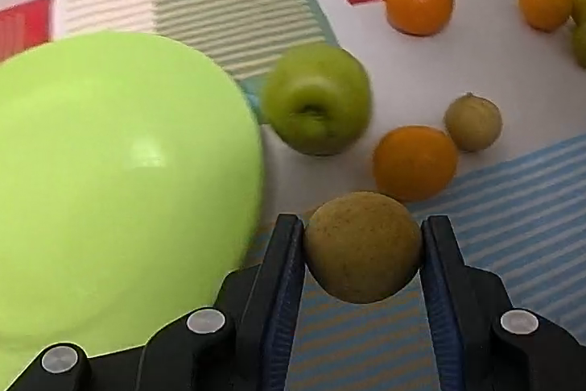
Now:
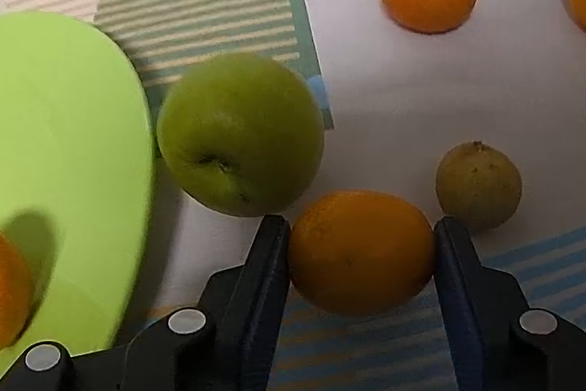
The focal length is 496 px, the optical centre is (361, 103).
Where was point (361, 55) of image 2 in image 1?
[376, 53]
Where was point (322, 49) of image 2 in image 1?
[348, 50]
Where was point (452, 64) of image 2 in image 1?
[441, 54]
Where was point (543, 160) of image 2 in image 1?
[512, 109]
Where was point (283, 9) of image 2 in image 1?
[311, 25]
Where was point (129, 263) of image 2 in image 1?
[253, 184]
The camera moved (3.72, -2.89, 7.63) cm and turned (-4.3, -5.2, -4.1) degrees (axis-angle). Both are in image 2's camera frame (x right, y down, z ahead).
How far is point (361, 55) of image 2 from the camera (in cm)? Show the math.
Same point in image 1: (376, 53)
Lens distortion: small
With the camera's turn undone = (376, 53) rotated by (4.3, 5.2, 4.1) degrees = (427, 17)
Parallax in x = 427 - 361 = 66 px
Pixels from centre = 427 - 361 = 66 px
Depth = (focal length · move right - pixels from centre · move ahead) / parallax = (496 · 3.72 - 66 · 7.63) / 66 = (1845.12 - 503.58) / 66 = 1341.54 / 66 = 20.3 cm
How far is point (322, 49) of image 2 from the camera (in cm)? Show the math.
Same point in image 1: (348, 50)
Lens distortion: small
With the camera's turn undone = (348, 50) rotated by (4.3, 5.2, 4.1) degrees = (398, 13)
Parallax in x = 398 - 322 = 76 px
Pixels from centre = 398 - 361 = 37 px
Depth = (focal length · move right - pixels from centre · move ahead) / parallax = (496 · 3.72 - 37 · 7.63) / 76 = (1845.12 - 282.31) / 76 = 1562.81 / 76 = 20.6 cm
